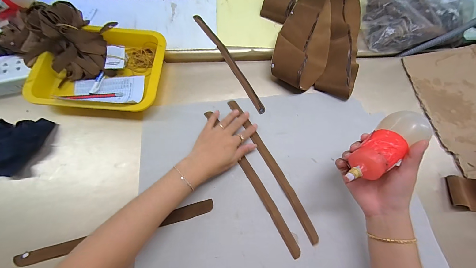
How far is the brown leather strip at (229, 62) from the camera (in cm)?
48.8
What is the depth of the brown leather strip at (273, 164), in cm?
40.1
